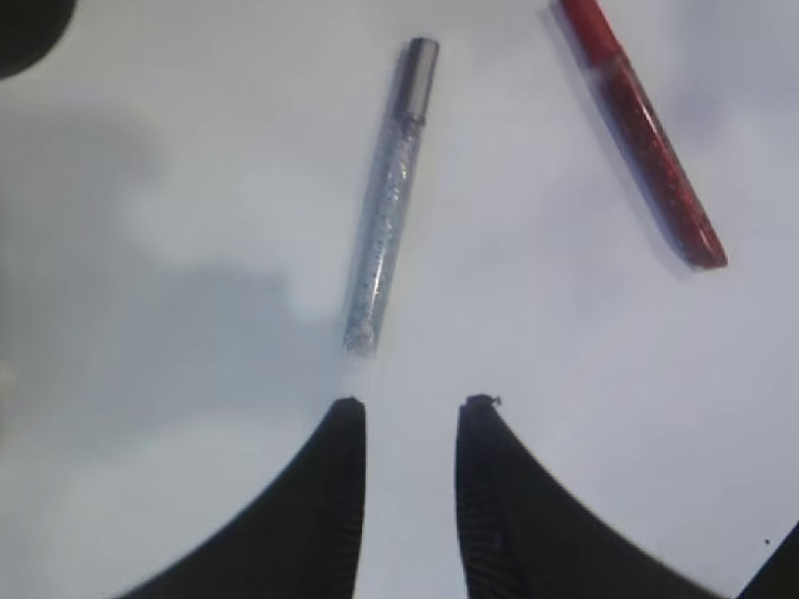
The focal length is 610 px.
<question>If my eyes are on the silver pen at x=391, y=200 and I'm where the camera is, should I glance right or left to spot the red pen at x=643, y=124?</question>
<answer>Right.</answer>
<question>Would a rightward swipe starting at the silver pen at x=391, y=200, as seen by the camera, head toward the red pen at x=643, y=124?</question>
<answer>Yes.</answer>
